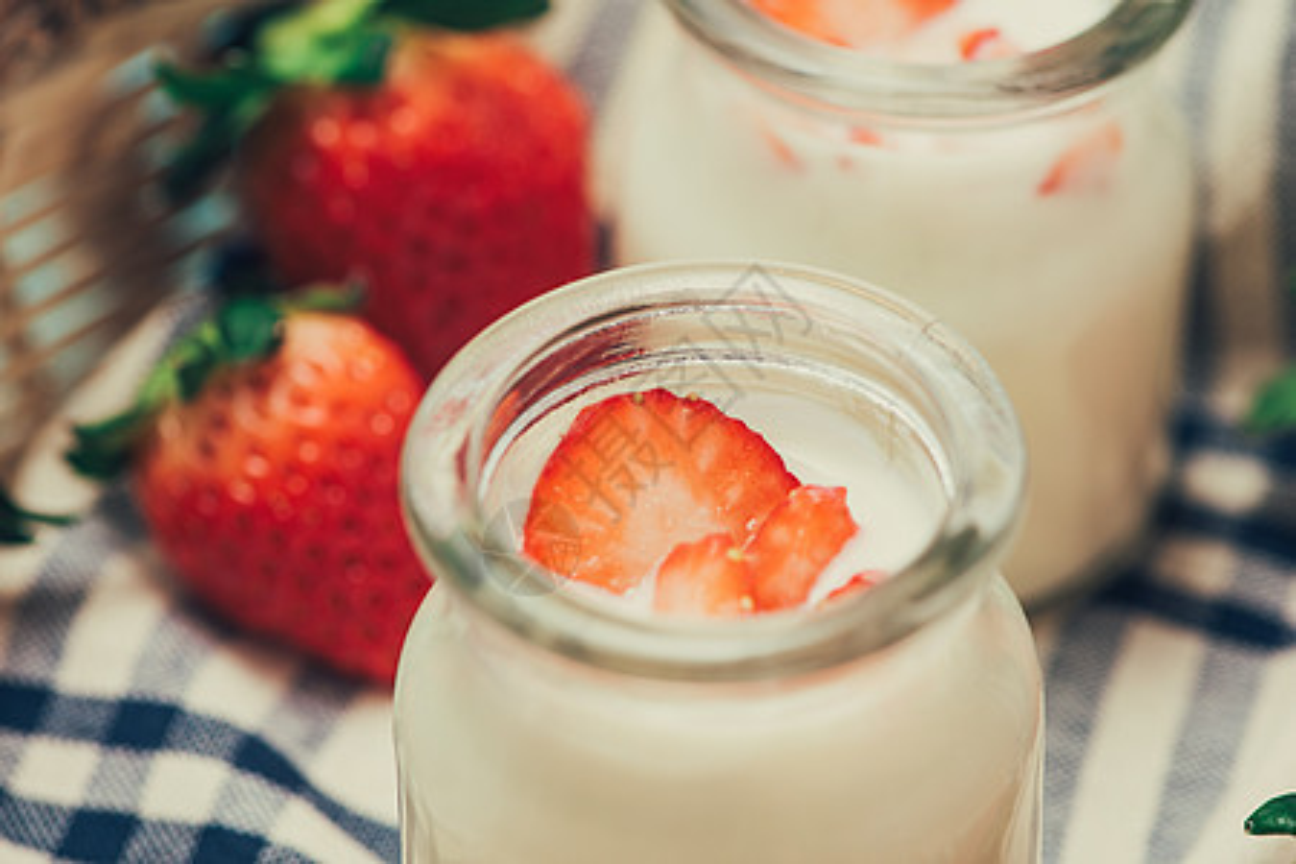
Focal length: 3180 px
the whole red strawberry located at (280, 479) or the glass jar rim located at (666, 637) in front = The glass jar rim
the green strawberry stem located at (194, 370) or the sliced strawberry located at (646, 488) in front = The sliced strawberry
pixel (963, 459) or pixel (151, 672) in front = Pixel (963, 459)
pixel (969, 704) or pixel (1245, 295) in front = Pixel (969, 704)
the whole red strawberry located at (280, 479) to the green strawberry stem located at (194, 370) straight line = 16 mm
3D dist the glass jar rim located at (666, 637) to the sliced strawberry located at (646, 488) = 27 mm
3D distance between pixel (151, 672) and pixel (969, 704) = 111 mm
3D dist pixel (1245, 295) to pixel (963, 459) = 138 mm
